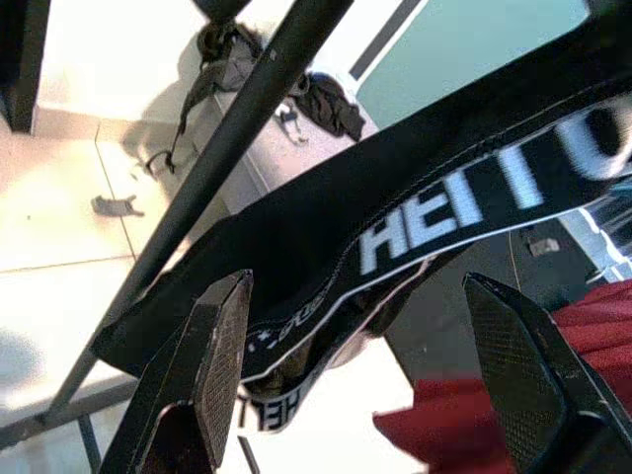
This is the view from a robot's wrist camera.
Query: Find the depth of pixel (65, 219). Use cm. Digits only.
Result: 81.3
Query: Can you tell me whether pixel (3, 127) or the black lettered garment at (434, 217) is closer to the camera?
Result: black lettered garment at (434, 217)
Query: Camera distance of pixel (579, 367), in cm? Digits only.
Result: 7.2
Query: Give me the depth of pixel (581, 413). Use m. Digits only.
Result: 0.064
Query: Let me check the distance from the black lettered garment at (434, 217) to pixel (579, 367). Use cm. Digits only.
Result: 6.8
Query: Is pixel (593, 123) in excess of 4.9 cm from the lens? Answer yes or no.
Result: Yes.
